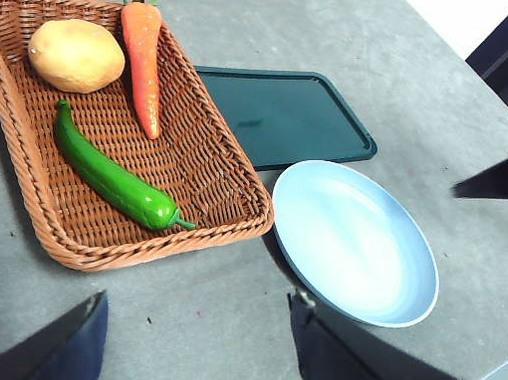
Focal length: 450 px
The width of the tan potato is 0.083 m.
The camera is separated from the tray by 0.575 m.
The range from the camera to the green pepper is 0.357 m.
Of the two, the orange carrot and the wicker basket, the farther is the orange carrot.
